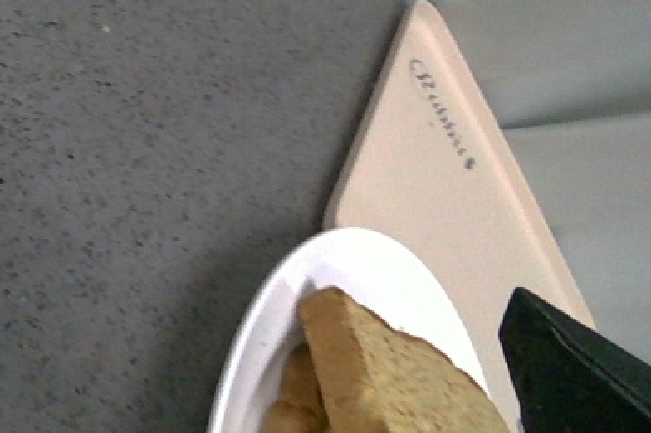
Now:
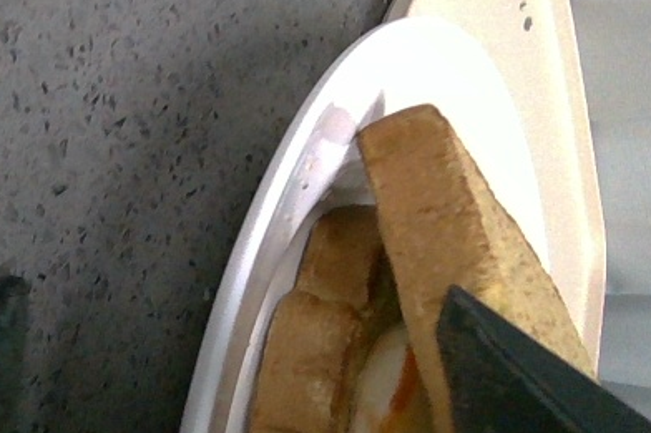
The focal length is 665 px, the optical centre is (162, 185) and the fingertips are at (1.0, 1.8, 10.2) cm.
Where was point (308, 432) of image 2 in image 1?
out of view
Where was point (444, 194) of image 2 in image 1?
[340, 339]
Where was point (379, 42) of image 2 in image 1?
[308, 247]
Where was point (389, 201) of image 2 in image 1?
[315, 345]
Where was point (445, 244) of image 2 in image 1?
[343, 368]
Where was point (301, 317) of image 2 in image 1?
[279, 417]
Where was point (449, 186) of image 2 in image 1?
[342, 335]
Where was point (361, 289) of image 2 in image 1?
[313, 396]
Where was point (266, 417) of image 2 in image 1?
out of view
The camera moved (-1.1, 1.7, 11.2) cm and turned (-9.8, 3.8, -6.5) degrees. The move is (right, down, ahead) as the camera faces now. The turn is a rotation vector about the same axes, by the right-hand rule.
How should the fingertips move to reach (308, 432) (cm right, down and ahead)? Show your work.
Same point in image 1: out of view, so can't triangulate
Estimated depth ~ 12.7 cm
Right of the camera = (x - centre x) * depth / focal length = (308 - 162) * 12.7 / 665 = 2.8 cm
Down from the camera = (y - centre y) * depth / focal length = (432 - 185) * 12.7 / 665 = 4.7 cm
From the fingertips = (right, down, depth) - fingertips = (2.8, 4.7, 12.7) - (1.0, 1.8, 10.2) = (1.8, 2.9, 2.5) cm
Between the fingers? no
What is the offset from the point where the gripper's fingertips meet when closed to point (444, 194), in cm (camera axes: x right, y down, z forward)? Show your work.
Same point in image 1: (340, 339)
Lens distortion: small
Corrected for the turn = (340, 339) rotated by (9.8, -3.8, 6.5) degrees = (278, 237)
Disparity in x = 278 - 444 = -166 px
Pixels from centre = 278 - 162 = 116 px
Depth = (focal length * move right - pixels from centre * move ahead) / disparity = (665 * (-1.1) - 116 * 11.2) / (-166) = (-731.5 - 1299.2) / (-166) = -2030.7 / (-166) = 12.2 cm
Right of the camera = (x - centre x) * depth / focal length = (444 - 162) * 12.2 / 665 = 5.2 cm
Down from the camera = (y - centre y) * depth / focal length = (194 - 185) * 12.2 / 665 = 0.2 cm
From the fingertips = (right, down, depth) - fingertips = (5.2, 0.2, 12.2) - (1.0, 1.8, 10.2) = (4.2, -1.6, 2.0) cm
Between the fingers? no
